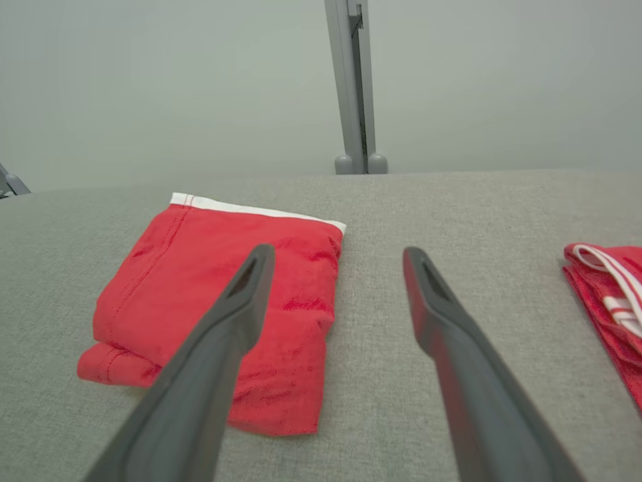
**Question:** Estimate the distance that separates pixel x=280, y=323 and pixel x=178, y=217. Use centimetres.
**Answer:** Just about 13.2 centimetres.

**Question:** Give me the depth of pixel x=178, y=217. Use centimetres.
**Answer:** That's 26.6 centimetres.

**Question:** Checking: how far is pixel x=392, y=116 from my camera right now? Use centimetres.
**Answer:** 60.1 centimetres or so.

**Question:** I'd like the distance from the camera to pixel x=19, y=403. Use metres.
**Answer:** Around 0.227 metres.

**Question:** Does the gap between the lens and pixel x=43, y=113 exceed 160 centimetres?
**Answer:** No

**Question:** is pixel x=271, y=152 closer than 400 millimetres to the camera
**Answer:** No

